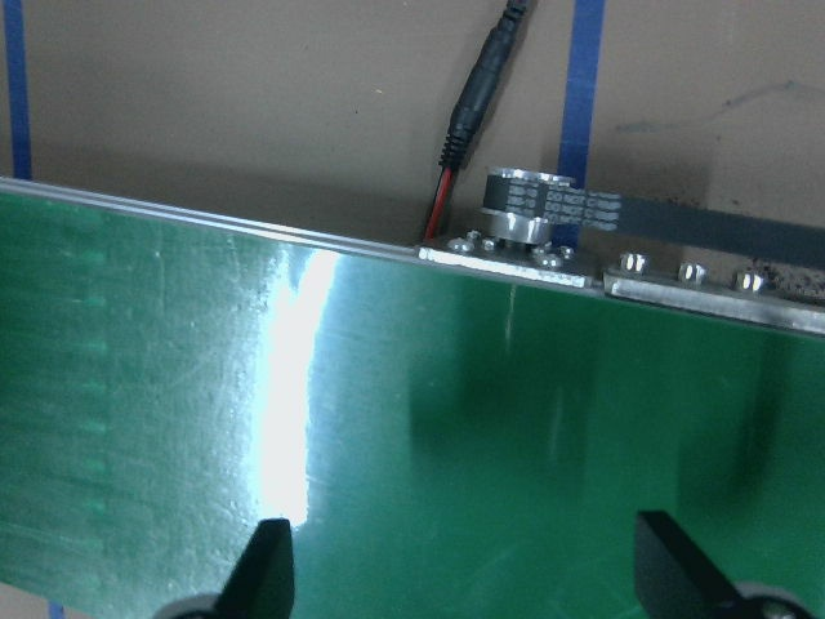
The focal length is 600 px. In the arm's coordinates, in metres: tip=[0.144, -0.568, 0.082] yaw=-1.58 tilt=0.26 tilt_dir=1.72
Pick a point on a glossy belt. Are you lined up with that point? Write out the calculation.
Glossy belt: at (516, 426)
Spot straight below the gripper: (470, 505)
Gap right in the image: about 0.014 m
Gap up in the image: about 0.025 m
Image right, in the arm's axes = (cos(yaw), sin(yaw)) = (cos(-1.58), sin(-1.58)) = (-0.009, -1.000)
Image up, in the arm's axes = (-sin(yaw), cos(yaw)) = (1.000, -0.009)
Move = gap right * image right + gap up * image up = 0.014 * (-0.009, -1.000) + 0.025 * (1.000, -0.009) = (0.025, -0.014) m
Target = tip + move = (0.144, -0.568) + (0.025, -0.014) = (0.169, -0.582) m
Distance to move = sqrt(0.025^2 + (-0.014)^2) = 0.029 m
Lined up (within 0.02 m)? 0.029 >= 0.02, so no
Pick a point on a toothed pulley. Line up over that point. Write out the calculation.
Toothed pulley: at (520, 228)
Spot straight below the gripper: (470, 505)
Gap right in the image: about 0.012 m
Gap up in the image: about 0.079 m
Image right, in the arm's axes = (cos(yaw), sin(yaw)) = (cos(-1.58), sin(-1.58)) = (-0.009, -1.000)
Image up, in the arm's axes = (-sin(yaw), cos(yaw)) = (1.000, -0.009)
Move = gap right * image right + gap up * image up = 0.012 * (-0.009, -1.000) + 0.079 * (1.000, -0.009) = (0.079, -0.013) m
Target = tip + move = (0.144, -0.568) + (0.079, -0.013) = (0.223, -0.581) m
Distance to move = sqrt(0.079^2 + (-0.013)^2) = 0.080 m
Lined up already (within 0.02 m)? 0.080 >= 0.02, so no
